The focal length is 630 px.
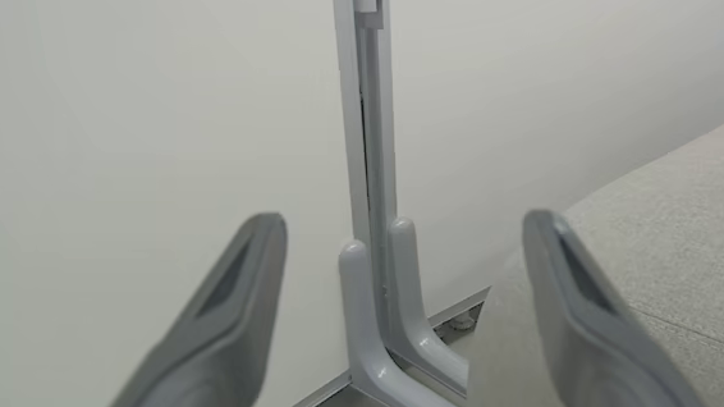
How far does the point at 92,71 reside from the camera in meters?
0.484

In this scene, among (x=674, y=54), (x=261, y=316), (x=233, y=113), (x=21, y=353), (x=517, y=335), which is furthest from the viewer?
(x=674, y=54)

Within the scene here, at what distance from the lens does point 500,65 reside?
802mm

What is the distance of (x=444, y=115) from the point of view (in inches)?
29.84

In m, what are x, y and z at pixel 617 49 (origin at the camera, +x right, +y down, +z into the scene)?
(0.423, -0.256, 0.987)

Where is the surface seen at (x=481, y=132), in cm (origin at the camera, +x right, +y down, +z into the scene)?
(16.0, -9.5, 81.2)

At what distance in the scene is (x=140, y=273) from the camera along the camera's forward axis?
55.0 cm

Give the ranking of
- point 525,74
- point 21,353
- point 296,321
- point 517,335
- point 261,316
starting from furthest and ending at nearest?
point 525,74 → point 296,321 → point 21,353 → point 517,335 → point 261,316

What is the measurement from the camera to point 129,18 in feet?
1.612

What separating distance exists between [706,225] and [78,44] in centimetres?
47.3

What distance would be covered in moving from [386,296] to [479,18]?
363 mm

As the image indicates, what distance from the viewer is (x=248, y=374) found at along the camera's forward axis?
8.8 centimetres

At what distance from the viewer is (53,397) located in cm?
52.8

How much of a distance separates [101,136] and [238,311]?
459mm

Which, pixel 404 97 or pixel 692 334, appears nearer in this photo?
pixel 692 334

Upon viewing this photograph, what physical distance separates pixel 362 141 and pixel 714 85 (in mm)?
1007

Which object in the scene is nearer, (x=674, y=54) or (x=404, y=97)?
(x=404, y=97)

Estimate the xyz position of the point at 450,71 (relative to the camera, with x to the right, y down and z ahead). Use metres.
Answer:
(0.109, -0.161, 0.744)

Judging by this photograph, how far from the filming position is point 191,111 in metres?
0.544

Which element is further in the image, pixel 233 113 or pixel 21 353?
pixel 233 113

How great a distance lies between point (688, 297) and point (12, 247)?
0.471m

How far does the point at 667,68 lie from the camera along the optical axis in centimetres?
112.4

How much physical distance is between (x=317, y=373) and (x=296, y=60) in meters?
0.353
